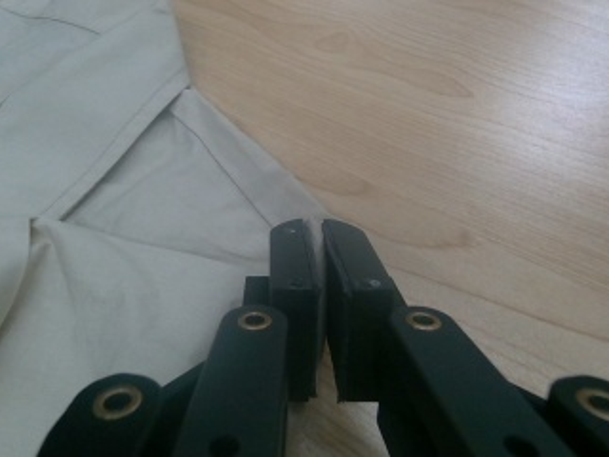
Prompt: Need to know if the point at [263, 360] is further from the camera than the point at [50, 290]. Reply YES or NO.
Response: NO

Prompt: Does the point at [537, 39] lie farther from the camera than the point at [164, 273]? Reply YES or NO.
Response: YES

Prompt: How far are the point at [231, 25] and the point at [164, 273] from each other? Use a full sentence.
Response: Between the point at [231, 25] and the point at [164, 273], the distance is 127 mm.

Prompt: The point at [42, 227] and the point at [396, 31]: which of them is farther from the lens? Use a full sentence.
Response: Comparing how far the point at [42, 227] and the point at [396, 31] are from the camera, the farther is the point at [396, 31].

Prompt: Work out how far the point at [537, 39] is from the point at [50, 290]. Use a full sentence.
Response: The distance of the point at [537, 39] from the point at [50, 290] is about 193 mm.

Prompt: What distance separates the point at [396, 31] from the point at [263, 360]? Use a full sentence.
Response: The straight-line distance between the point at [396, 31] and the point at [263, 360] is 158 mm.

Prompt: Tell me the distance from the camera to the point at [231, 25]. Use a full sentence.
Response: The camera is separated from the point at [231, 25] by 176 mm.

